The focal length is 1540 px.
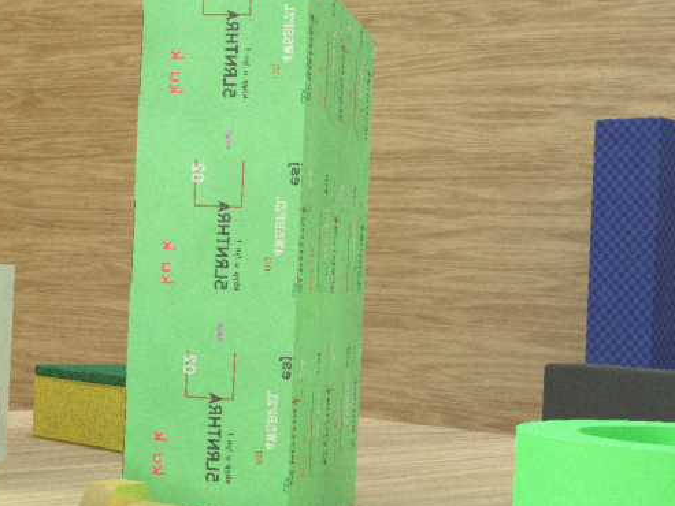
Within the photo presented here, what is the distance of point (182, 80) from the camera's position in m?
0.517

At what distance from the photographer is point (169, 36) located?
519 millimetres

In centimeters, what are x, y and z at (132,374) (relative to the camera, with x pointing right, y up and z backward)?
(-6.9, -4.1, -51.7)

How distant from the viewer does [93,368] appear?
2.758ft

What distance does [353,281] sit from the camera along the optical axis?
24.65 inches

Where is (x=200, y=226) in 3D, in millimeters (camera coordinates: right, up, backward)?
(-46, 9, -515)

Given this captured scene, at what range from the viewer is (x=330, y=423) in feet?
1.917

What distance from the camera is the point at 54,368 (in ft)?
2.748

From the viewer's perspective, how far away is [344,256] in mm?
600

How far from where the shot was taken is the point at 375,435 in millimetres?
965

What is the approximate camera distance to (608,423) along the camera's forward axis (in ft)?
1.765

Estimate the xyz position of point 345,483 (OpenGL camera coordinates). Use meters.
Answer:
(0.003, -0.093, -0.625)
